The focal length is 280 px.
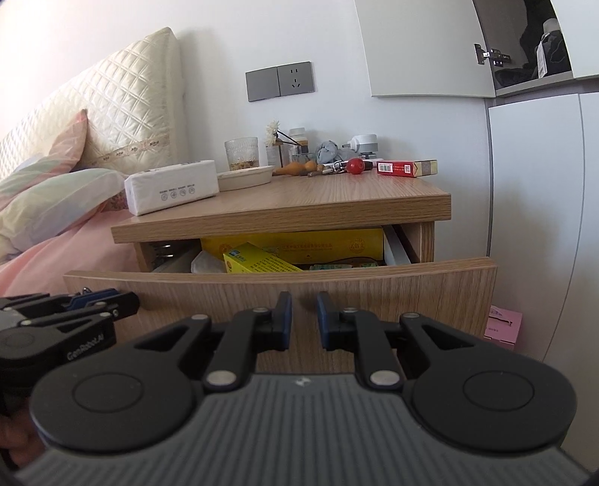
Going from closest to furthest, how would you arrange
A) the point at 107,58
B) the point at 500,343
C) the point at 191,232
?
the point at 191,232, the point at 500,343, the point at 107,58

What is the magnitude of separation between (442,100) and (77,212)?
0.848 meters

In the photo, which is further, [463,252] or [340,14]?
[463,252]

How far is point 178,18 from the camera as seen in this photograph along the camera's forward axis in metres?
0.576

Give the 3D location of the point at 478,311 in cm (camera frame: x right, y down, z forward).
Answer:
(10.6, 4.2, 13.9)

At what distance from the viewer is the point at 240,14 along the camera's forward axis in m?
0.565

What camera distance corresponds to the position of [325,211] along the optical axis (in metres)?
0.253

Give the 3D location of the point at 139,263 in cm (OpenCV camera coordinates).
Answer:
(-22.4, 3.0, 34.6)

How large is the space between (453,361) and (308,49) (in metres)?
0.743

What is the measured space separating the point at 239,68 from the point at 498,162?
0.727 m

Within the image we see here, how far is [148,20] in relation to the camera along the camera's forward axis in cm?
57.8

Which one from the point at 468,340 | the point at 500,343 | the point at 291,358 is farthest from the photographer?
the point at 500,343

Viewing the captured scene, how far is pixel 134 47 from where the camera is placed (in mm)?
524

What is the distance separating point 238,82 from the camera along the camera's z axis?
63.8 cm

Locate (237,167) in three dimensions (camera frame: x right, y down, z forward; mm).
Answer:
(-137, -165, 591)

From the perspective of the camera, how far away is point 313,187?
14.11 inches

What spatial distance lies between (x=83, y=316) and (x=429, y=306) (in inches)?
7.97

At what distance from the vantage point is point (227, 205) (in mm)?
317

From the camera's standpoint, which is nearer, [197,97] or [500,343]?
[500,343]

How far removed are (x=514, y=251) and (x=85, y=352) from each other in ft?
2.558

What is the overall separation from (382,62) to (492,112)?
318 millimetres

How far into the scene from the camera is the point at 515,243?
53.4 cm
